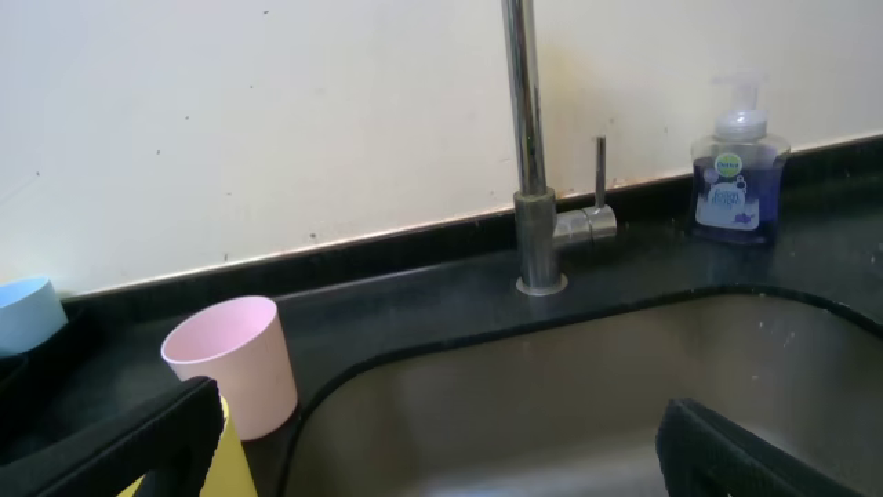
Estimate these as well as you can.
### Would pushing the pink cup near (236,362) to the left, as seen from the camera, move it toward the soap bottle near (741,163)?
no

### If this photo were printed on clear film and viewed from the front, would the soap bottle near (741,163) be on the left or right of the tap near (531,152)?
right

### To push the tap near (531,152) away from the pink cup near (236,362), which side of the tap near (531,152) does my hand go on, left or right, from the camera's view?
left

